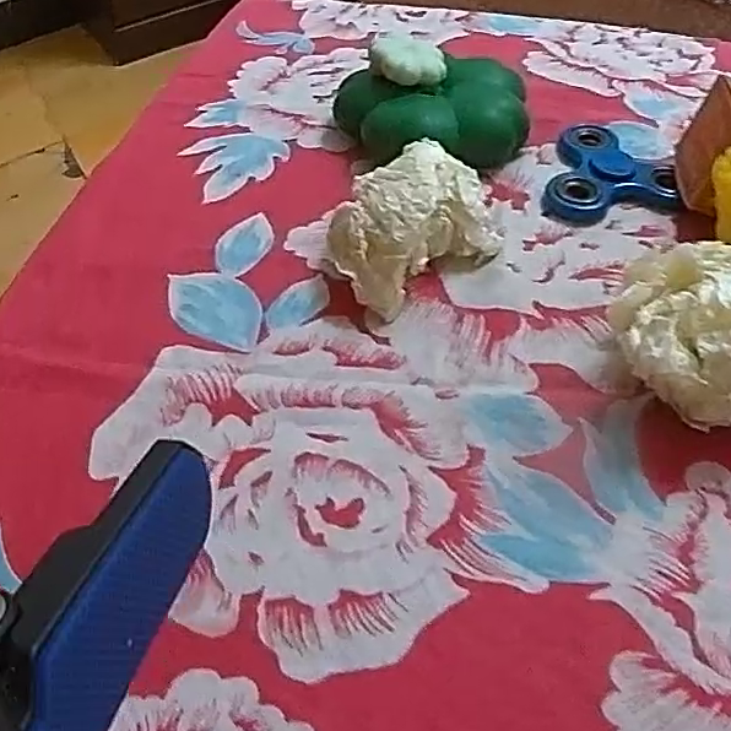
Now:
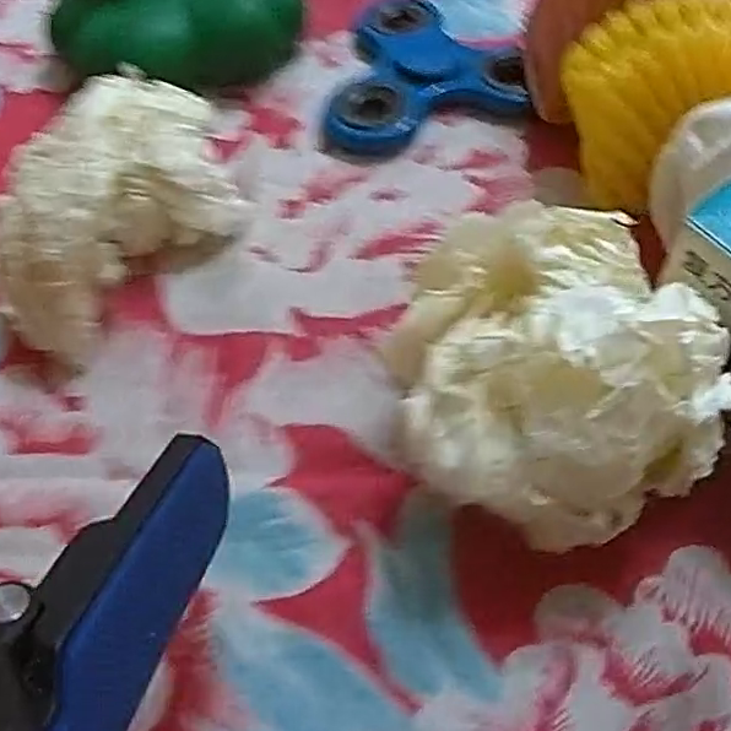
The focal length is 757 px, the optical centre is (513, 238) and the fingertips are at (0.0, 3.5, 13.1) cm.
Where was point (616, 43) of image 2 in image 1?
out of view
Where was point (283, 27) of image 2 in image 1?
[519, 132]
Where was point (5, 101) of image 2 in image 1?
[293, 150]
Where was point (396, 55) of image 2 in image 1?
[591, 160]
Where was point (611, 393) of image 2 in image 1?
out of view
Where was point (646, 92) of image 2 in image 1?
out of view
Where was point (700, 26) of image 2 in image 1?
out of view
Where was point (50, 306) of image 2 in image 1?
[387, 272]
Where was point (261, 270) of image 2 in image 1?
[512, 277]
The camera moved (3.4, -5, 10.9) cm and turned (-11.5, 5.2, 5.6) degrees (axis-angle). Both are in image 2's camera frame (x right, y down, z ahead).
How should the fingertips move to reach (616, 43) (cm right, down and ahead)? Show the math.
Match in image 1: out of view, so can't triangulate
Depth ~ 16.3 cm
Right of the camera = (x - centre x) * depth / focal length = (616 - 513) * 16.3 / 757 = 2.2 cm
Down from the camera = (y - centre y) * depth / focal length = (43 - 238) * 16.3 / 757 = -4.2 cm
From the fingertips = (right, down, depth) - fingertips = (2.2, -4.2, 16.3) - (0.0, 3.5, 13.1) = (2.2, -7.7, 3.2) cm
Between the fingers? no
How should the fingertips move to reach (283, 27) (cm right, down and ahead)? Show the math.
Match in image 1: (519, 132)
Lens distortion: too large to triangulate
Depth ~ 22.2 cm
Right of the camera ~ -7.1 cm
Down from the camera ~ -6.6 cm
From the fingertips = (right, down, depth) - fingertips = (-7.1, -6.6, 22.2) - (0.0, 3.5, 13.1) = (-7.1, -10.1, 9.1) cm
Between the fingers? no
